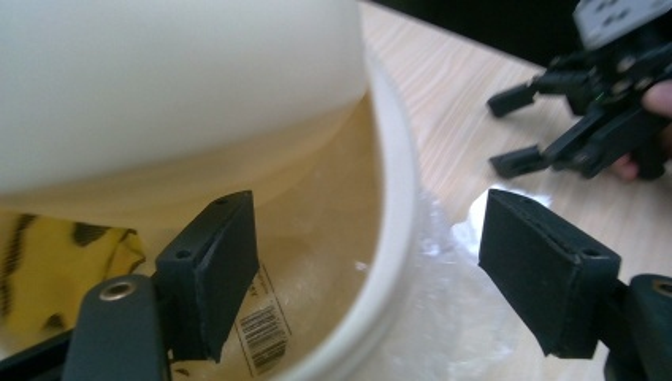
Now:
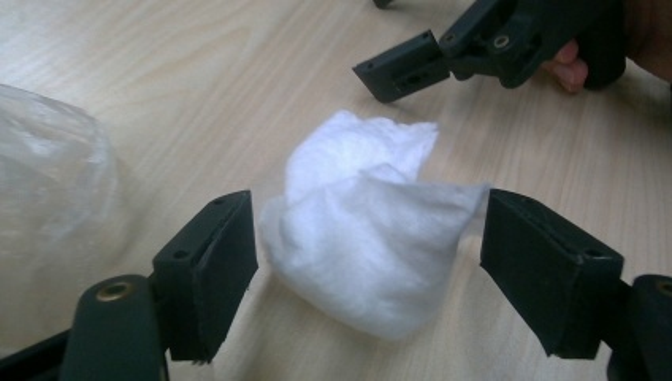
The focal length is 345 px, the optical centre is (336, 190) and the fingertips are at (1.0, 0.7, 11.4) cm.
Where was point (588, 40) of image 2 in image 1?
[636, 152]
